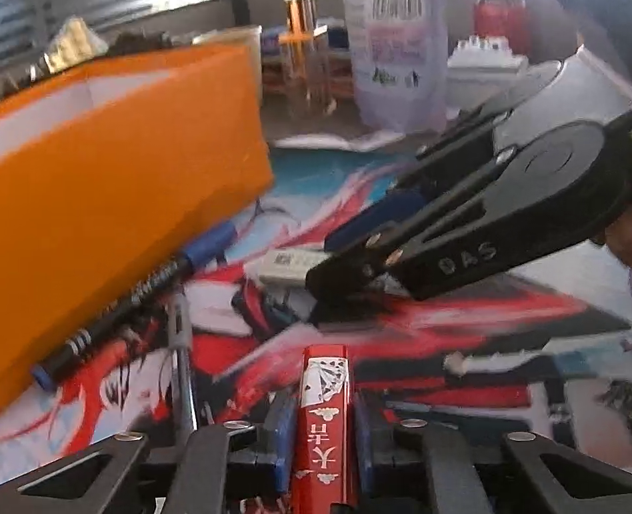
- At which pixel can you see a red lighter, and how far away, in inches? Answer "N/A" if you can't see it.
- <323, 431>, 5 in
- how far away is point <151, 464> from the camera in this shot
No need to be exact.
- Maybe 3 in.
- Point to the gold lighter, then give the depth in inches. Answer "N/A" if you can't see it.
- N/A
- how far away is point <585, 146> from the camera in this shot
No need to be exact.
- 5 in from the camera.
